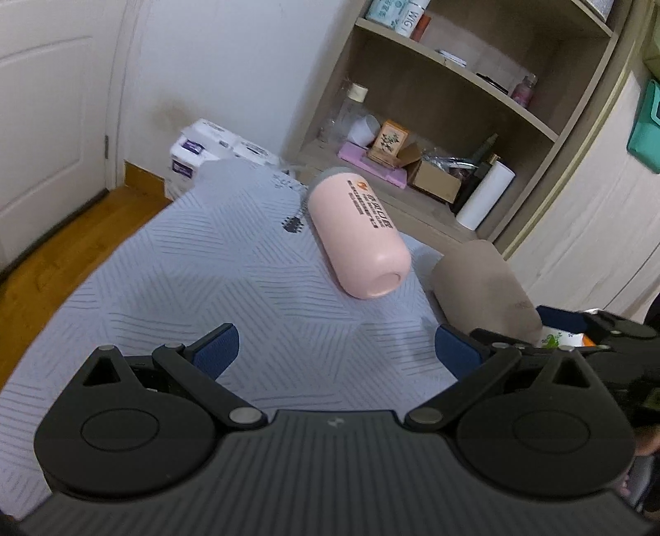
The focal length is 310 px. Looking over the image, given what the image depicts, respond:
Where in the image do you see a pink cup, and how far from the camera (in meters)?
[358,235], 0.226 meters

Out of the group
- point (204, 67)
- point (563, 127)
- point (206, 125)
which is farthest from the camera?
point (204, 67)

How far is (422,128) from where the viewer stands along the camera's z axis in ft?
2.54

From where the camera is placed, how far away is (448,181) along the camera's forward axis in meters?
0.69

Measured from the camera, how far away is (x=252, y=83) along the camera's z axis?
0.87 metres

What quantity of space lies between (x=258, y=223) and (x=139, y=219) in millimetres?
1100

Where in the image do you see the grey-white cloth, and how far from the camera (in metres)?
[186,289], 0.186 metres

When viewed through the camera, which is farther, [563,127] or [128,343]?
[563,127]

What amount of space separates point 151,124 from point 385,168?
972 millimetres

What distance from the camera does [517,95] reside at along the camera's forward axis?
63.3 centimetres

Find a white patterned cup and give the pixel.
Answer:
(557, 336)

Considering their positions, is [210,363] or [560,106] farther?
[560,106]

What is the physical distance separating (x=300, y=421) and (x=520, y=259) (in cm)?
65.6

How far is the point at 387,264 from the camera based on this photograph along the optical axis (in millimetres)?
219

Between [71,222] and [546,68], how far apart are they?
1.71 m

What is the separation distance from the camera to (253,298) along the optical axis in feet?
0.68

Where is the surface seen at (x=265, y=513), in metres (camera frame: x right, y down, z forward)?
(-0.011, 0.040, 0.034)

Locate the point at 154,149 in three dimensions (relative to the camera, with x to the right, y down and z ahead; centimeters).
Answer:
(-75.2, -44.1, 107.4)

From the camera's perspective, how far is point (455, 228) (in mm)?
662

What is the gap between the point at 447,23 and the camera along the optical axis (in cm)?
58.9
